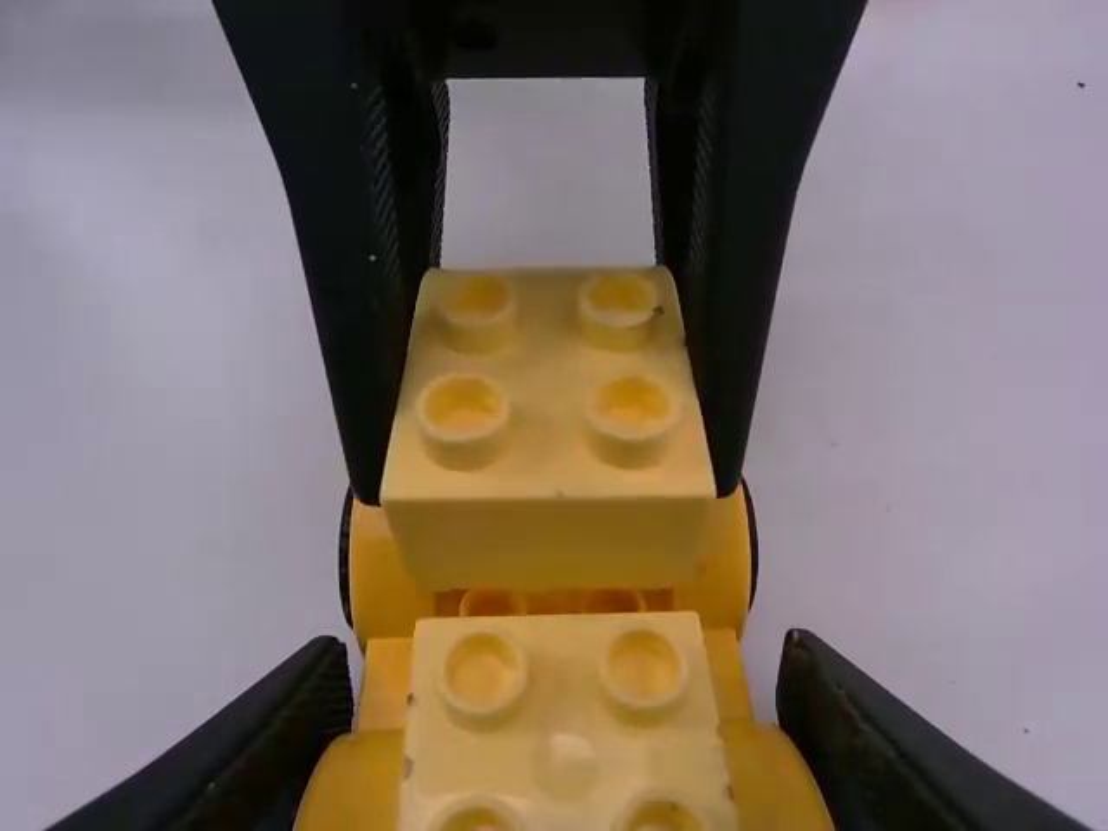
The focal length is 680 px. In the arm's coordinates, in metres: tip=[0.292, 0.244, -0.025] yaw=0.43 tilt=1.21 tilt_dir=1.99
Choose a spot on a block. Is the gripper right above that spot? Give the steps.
Block: pixel (547, 466)
Where the gripper would land: (561, 672)
Error right in the image ≈ -0.002 m
Error up in the image ≈ 0.004 m
Image right, in the arm's axes = (cos(yaw), sin(yaw)) = (cos(0.43), sin(0.43)) = (0.909, 0.417)
Image up, in the arm's axes = (-sin(yaw), cos(yaw)) = (-0.417, 0.909)
Move = error right · image right + error up · image up = -0.002 · (0.909, 0.417) + 0.004 · (-0.417, 0.909) = (-0.003, 0.003) m
Goal = tip + move = (0.292, 0.244) + (-0.003, 0.003) = (0.289, 0.247) m
Distance to move = √((-0.003)² + 0.003²) = 0.004 m
Lined up (within 0.02 m)? 0.004 < 0.02, so yes
